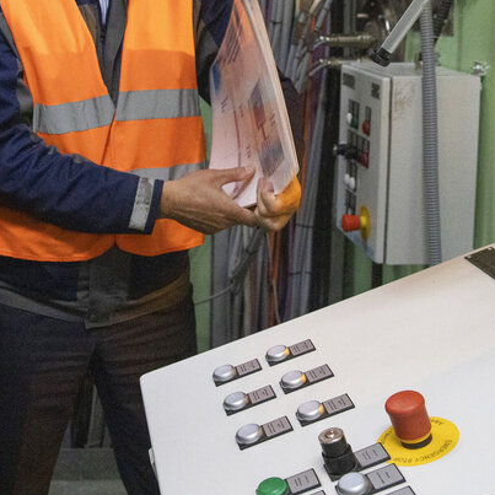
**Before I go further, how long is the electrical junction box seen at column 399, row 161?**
1.3 ft.

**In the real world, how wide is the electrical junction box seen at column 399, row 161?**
0.9 ft.

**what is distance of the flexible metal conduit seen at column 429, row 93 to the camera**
7.5 ft.

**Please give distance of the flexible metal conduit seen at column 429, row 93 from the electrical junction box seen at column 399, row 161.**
0.7 ft.

